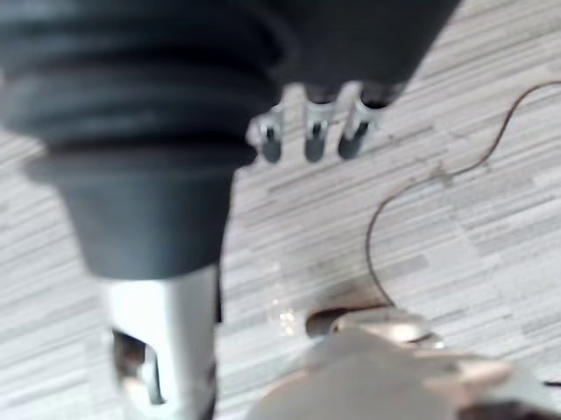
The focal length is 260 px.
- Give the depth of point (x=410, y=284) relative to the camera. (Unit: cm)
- It's 51.1 centimeters away.
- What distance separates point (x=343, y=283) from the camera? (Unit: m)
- Depth: 0.543 meters.
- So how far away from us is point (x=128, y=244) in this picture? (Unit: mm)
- That's 48 millimeters.
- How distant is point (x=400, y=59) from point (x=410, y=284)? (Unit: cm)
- Just about 52.1 centimeters.
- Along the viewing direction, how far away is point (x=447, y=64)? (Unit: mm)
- It's about 618 millimeters away.
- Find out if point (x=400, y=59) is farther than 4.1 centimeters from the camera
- yes
